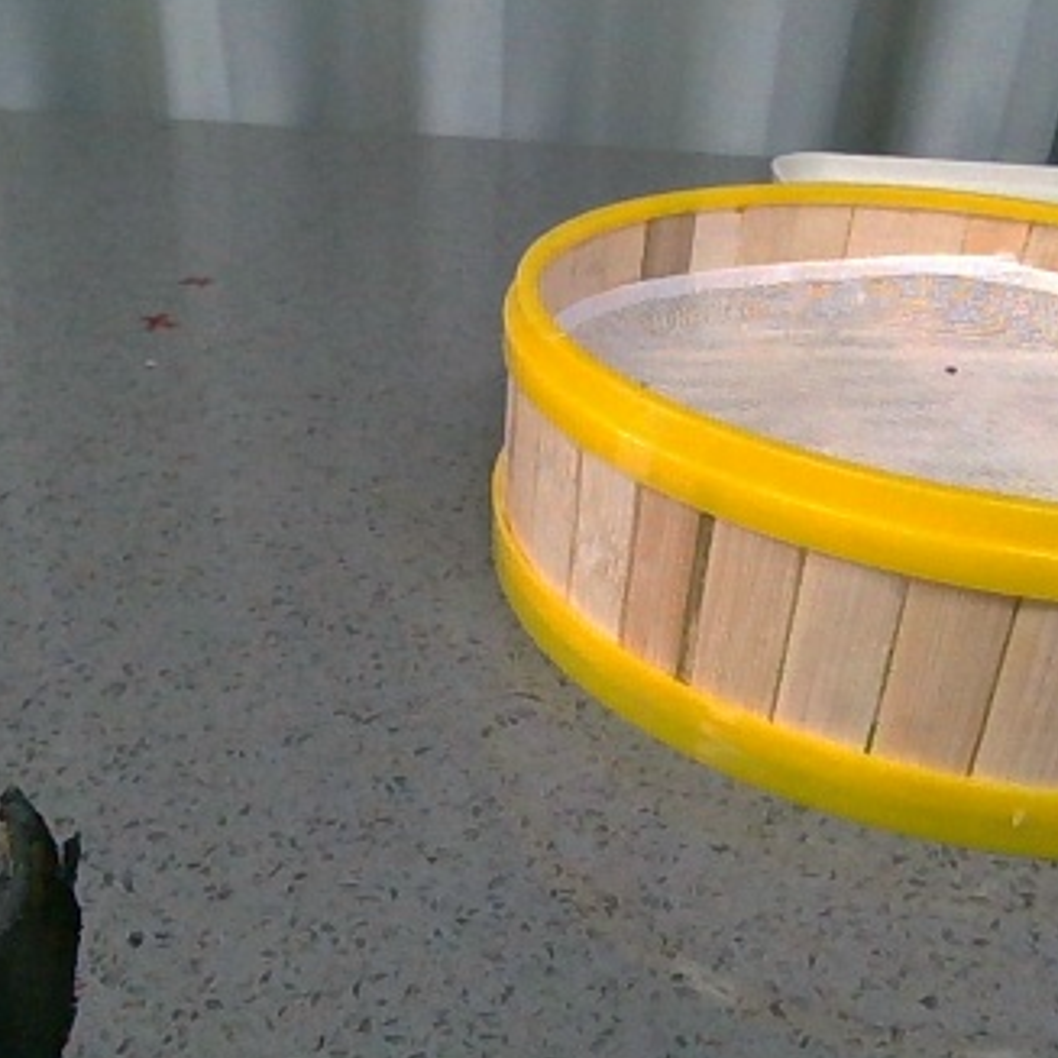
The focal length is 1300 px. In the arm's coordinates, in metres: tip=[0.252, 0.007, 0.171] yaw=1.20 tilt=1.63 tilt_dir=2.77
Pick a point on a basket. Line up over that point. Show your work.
Basket: at (923, 655)
Going straight down, the gripper lands: below the image
Gap right in the image ~ 0.065 m
Gap up in the image ~ 0.107 m
Image right, in the arm's axes = (cos(yaw), sin(yaw)) = (cos(1.20), sin(1.20)) = (0.362, 0.932)
Image up, in the arm's axes = (-sin(yaw), cos(yaw)) = (-0.932, 0.362)
Move = gap right * image right + gap up * image up = 0.065 * (0.362, 0.932) + 0.107 * (-0.932, 0.362) = (-0.076, 0.099) m
Goal = tip + move = (0.252, 0.007) + (-0.076, 0.099) = (0.176, 0.106) m
Length of the move = sqrt((-0.076)**2 + 0.099**2) = 0.125 m
Already lined up (within 0.02 m)? 0.125 >= 0.02, so no
